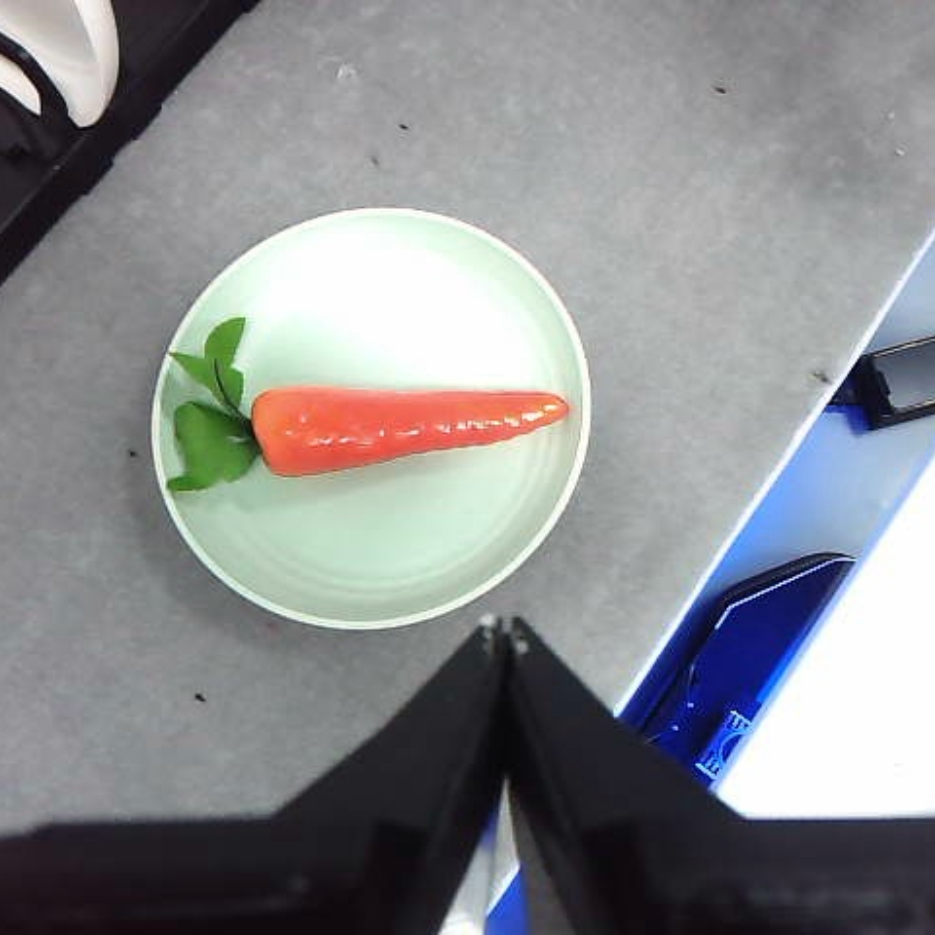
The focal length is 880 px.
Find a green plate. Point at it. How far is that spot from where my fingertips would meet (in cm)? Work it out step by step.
Where the fingertips would meet: at (502, 647), depth ≈ 13.3 cm
Green plate: at (374, 297), depth ≈ 43.6 cm
Forward = object depth - fingertip depth = 43.6 - 13.3 = 30.3 cm
Right of the fingertips ≈ -6.3 cm
Down from the fingertips ≈ -11.2 cm
Straight-line distance = √(forward² + right² + down²) = √(30.3² + (-6.3)² + (-11.2)²) = 32.9 cm
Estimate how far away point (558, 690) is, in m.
0.104
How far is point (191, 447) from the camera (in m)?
0.400
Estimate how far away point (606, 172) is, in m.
0.452
